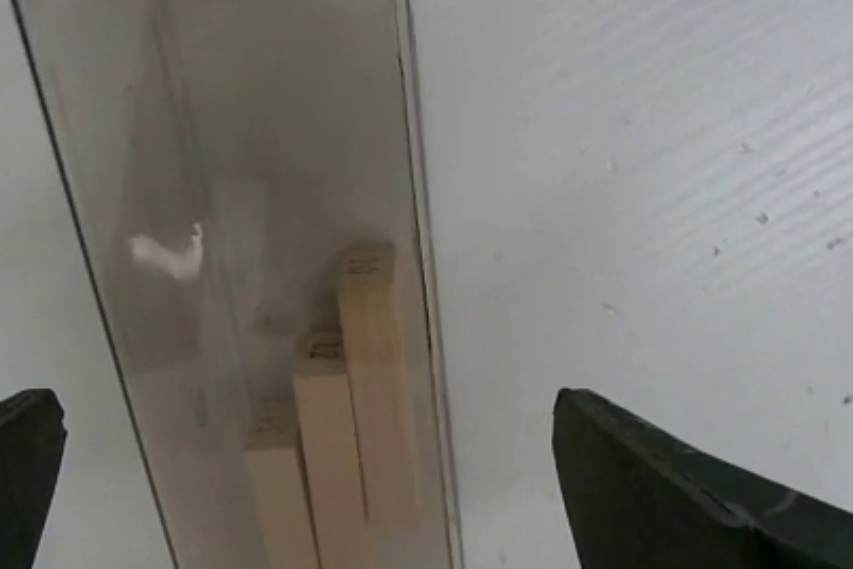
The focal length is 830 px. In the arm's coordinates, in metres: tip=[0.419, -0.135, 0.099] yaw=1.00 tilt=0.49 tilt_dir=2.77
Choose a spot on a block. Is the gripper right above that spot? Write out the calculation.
Block: at (319, 374)
Spot straight below the gripper: (335, 284)
Error right in the picture ~ -0.005 m
Error up in the picture ~ -0.024 m
Picture right, in the arm's axes = (cos(yaw), sin(yaw)) = (cos(1.00), sin(1.00)) = (0.540, 0.841)
Picture up, in the arm's axes = (-sin(yaw), cos(yaw)) = (-0.841, 0.540)
Move = error right * picture right + error up * picture up = -0.005 * (0.540, 0.841) + (-0.024) * (-0.841, 0.540) = (0.017, -0.017) m
Goal = tip + move = (0.419, -0.135) + (0.017, -0.017) = (0.436, -0.152) m
Distance to move = sqrt(0.017**2 + (-0.017)**2) = 0.024 m
Lined up (within 0.02 m)? 0.024 >= 0.02, so no
